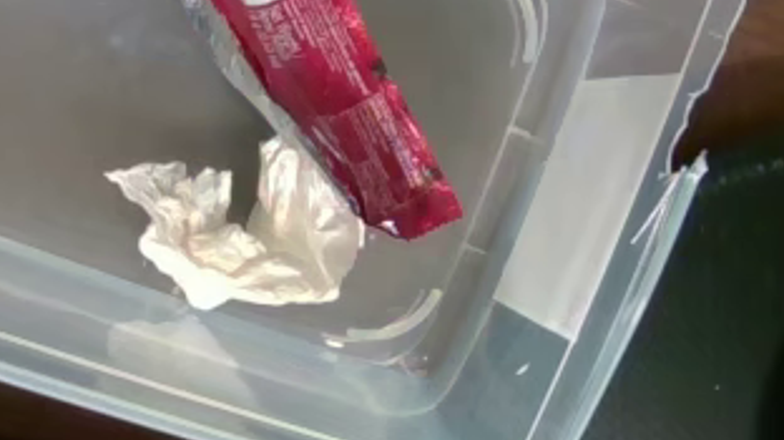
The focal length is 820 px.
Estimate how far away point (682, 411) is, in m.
0.337
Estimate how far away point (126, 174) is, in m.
0.267
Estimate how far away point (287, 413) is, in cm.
27.3
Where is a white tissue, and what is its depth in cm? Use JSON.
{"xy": [277, 262], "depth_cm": 27.3}
